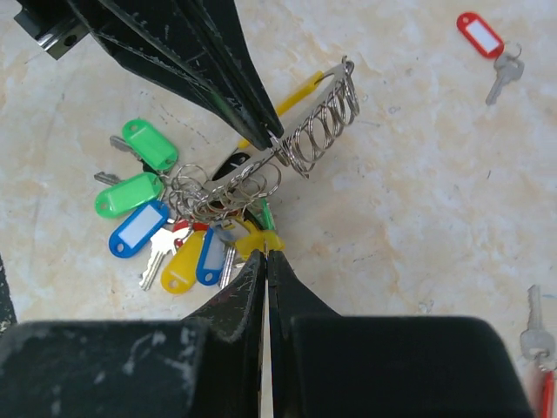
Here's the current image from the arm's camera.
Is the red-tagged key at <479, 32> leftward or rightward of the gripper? Right, I think.
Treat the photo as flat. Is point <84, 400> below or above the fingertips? In the photo, point <84, 400> is below the fingertips.
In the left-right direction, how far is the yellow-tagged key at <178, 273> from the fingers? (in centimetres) It comes to 6.4 centimetres to the left.
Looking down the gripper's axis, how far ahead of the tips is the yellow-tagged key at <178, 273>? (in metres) Estimated 0.036 metres.
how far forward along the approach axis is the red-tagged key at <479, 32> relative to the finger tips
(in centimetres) The red-tagged key at <479, 32> is 22.4 centimetres ahead.
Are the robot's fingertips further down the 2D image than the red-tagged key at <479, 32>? Yes.
